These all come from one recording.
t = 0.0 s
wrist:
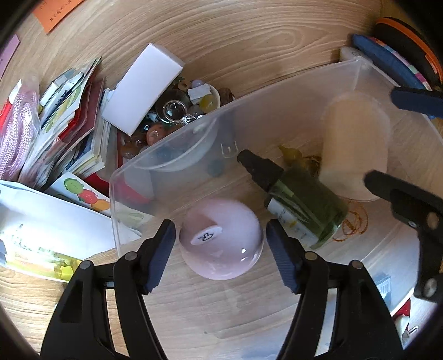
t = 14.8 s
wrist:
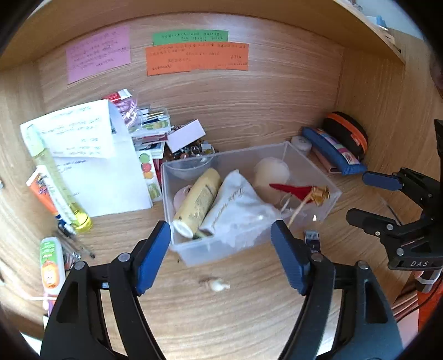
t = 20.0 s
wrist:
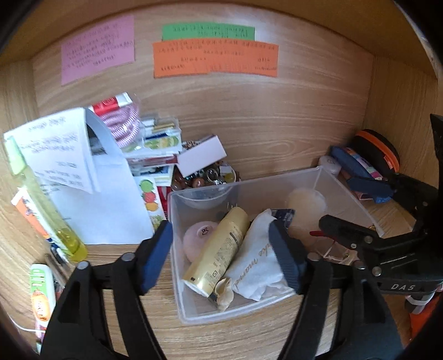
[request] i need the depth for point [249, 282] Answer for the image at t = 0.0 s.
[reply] 12.2 cm.
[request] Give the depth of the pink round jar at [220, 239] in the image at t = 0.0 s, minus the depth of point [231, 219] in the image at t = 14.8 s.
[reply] -10.8 cm.
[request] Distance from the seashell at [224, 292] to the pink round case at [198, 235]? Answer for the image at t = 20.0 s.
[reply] 8.4 cm.
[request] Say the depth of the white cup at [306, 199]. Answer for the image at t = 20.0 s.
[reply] 21.5 cm.
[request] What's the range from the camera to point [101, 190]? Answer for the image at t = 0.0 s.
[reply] 11.2 cm.
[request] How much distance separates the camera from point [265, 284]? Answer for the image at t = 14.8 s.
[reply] 19.6 cm.
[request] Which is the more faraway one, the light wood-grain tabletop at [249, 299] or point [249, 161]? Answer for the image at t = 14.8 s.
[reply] Point [249, 161].
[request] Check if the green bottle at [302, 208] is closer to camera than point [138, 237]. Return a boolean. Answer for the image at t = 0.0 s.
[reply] True
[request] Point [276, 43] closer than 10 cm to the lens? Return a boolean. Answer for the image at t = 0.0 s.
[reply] False
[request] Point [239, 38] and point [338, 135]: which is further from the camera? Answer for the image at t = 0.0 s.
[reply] Point [239, 38].
